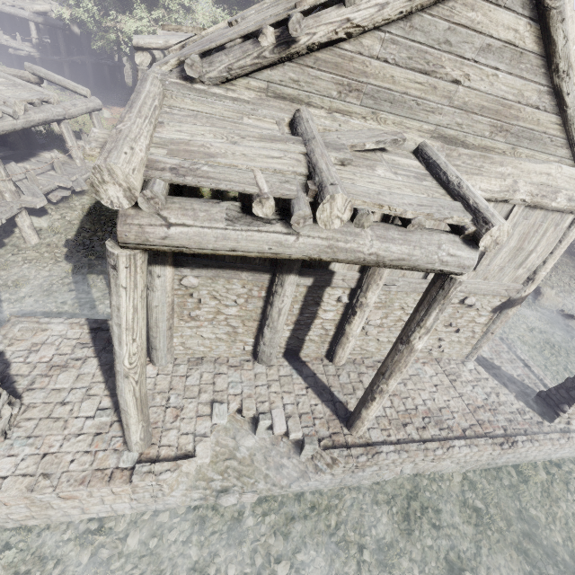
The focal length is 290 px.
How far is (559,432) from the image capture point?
800 centimetres

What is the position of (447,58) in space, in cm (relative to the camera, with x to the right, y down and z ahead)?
(240, -342, 430)

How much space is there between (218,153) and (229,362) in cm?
559

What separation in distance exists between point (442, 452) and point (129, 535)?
688 centimetres

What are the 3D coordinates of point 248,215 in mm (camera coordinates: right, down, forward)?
(-448, -829, 3297)

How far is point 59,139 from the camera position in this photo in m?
14.6

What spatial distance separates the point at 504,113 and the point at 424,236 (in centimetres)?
331

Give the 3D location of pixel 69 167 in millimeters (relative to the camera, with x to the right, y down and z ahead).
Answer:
(-9591, -5280, 12656)

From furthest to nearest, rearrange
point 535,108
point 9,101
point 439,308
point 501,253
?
point 9,101
point 501,253
point 535,108
point 439,308

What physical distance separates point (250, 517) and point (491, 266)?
814 centimetres

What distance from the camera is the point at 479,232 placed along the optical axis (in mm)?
3783

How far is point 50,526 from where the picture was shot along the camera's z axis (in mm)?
5512

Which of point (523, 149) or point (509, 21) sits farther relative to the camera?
point (523, 149)

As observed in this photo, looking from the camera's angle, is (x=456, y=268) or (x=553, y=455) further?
(x=553, y=455)

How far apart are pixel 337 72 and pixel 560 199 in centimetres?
564

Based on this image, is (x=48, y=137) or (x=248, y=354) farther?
(x=48, y=137)

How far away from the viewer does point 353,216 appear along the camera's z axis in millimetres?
3482

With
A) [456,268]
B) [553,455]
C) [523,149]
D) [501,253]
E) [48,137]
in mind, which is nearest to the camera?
[456,268]

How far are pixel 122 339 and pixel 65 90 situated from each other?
32191mm

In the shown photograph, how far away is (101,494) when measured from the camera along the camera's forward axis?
5.14 metres

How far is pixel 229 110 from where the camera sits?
423 cm

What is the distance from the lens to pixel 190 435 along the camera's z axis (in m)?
5.98

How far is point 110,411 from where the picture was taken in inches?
234
